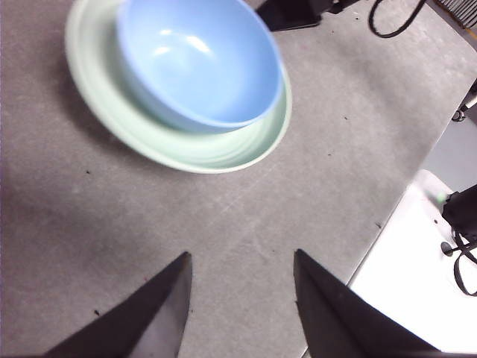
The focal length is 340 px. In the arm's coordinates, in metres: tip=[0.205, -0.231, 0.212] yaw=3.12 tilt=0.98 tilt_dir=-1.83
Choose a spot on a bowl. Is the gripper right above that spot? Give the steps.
Bowl: at (197, 60)
Where the gripper would land: (169, 339)
Error right in the picture ~ -0.011 m, ignoring height (the point only appears right of the landing spot because of the viewpoint)
Error up in the picture ~ 0.263 m
Picture right, in the arm's axes = (cos(yaw), sin(yaw)) = (cos(3.12), sin(3.12)) = (-1.000, 0.022)
Picture up, in the arm's axes = (-sin(yaw), cos(yaw)) = (-0.022, -1.000)
Move = error right * picture right + error up * picture up = -0.011 * (-1.000, 0.022) + 0.263 * (-0.022, -1.000) = (0.005, -0.263) m
Target = tip + move = (0.205, -0.231) + (0.005, -0.263) = (0.210, -0.494) m
Length of the move = sqrt(0.005**2 + (-0.263)**2) = 0.263 m
Lined up (within 0.02 m)? 0.263 >= 0.02, so no
